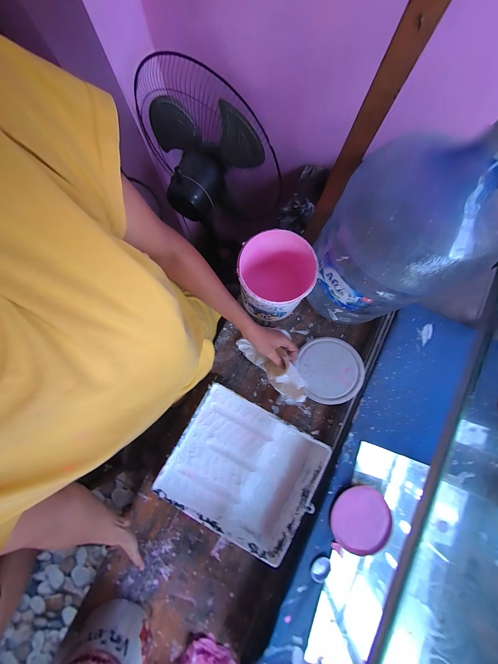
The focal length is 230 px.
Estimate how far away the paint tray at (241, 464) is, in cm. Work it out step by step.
Opposite edges: (181, 434), (311, 512)
True span ≈ 38.4 cm
Span in the image = √((311 − 181)² + (512 − 434)²) = 152 px
Distance = focal length × true span ÷ span in the image = 230 × 38.4 ÷ 152 = 58.1 cm
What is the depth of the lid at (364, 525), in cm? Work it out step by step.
Opposite edges: (360, 485), (360, 556)
True span ≈ 16.9 cm
Span in the image = 556 − 485 = 71 px
Distance = focal length × true span ÷ span in the image = 230 × 16.9 ÷ 71 = 54.7 cm
